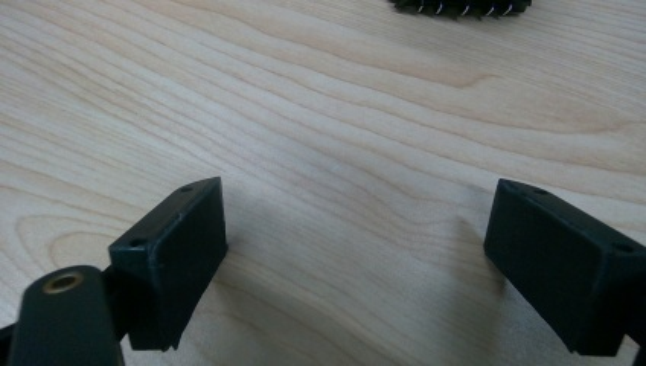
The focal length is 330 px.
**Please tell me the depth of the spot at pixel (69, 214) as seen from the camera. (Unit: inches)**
about 4.2 in

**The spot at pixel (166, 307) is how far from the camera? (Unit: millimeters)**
about 63 mm

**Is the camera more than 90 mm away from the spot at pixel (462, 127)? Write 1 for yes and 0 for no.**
1

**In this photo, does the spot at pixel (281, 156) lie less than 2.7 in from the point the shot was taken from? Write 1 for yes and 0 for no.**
0

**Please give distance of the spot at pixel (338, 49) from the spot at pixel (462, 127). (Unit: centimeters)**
about 6.1 cm

